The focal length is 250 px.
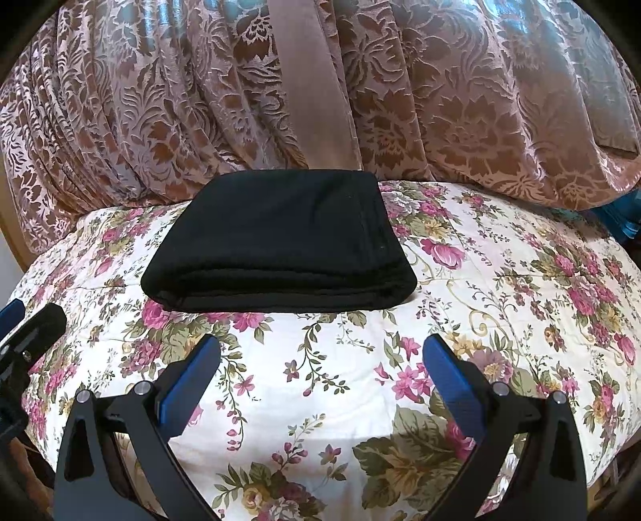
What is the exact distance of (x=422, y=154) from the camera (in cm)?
43.1

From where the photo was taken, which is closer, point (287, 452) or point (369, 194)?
point (287, 452)

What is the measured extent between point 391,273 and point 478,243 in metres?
0.205

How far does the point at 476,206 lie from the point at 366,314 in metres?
0.339

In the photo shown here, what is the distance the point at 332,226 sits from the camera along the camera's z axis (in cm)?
25.3

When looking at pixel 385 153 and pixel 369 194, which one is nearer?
pixel 369 194

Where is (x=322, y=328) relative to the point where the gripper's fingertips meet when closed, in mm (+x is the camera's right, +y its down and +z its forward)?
(2, 20, 99)

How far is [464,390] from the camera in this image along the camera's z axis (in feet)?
0.222

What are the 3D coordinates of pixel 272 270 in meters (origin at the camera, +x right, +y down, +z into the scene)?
(-0.043, 0.002, 0.221)

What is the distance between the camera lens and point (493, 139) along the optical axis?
1.052 ft

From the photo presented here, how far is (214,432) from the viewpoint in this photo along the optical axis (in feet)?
0.487

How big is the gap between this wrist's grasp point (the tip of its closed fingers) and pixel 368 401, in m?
0.088

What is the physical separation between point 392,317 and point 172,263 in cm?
22.9

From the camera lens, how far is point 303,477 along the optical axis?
123 millimetres

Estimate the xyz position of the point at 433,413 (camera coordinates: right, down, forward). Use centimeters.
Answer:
(9.0, 11.4, 15.5)

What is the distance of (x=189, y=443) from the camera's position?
13.7 centimetres

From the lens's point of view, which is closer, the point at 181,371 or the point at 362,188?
the point at 181,371

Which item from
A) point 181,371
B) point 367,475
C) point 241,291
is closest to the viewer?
point 181,371

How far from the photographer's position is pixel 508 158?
12.90 inches

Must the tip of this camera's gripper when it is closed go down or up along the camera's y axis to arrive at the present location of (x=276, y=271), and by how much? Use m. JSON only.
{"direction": "up", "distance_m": 0.034}

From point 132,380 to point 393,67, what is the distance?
0.566 m

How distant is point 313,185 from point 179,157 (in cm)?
34.0

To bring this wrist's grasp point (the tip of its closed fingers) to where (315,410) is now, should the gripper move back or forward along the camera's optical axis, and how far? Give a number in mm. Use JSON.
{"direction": "forward", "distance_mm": 38}

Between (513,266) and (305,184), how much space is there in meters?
0.319

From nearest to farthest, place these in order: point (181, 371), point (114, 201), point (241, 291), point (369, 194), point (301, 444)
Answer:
point (181, 371)
point (301, 444)
point (241, 291)
point (369, 194)
point (114, 201)

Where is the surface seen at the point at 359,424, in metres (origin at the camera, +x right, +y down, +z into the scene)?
(0.030, 0.116, 0.156)

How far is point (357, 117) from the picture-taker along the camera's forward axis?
39.1 cm
